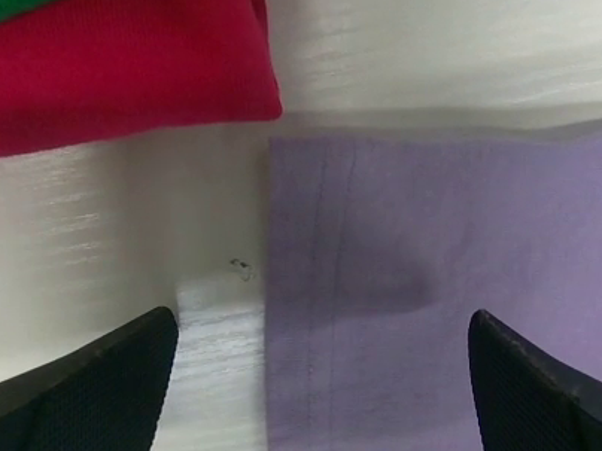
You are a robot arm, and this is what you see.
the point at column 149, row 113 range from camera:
10.8 cm.
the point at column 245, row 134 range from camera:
14.0 cm.
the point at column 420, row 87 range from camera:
14.0 cm.
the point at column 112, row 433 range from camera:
11.1 cm.
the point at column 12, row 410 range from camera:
8.5 cm.
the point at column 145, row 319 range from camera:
13.9 cm.
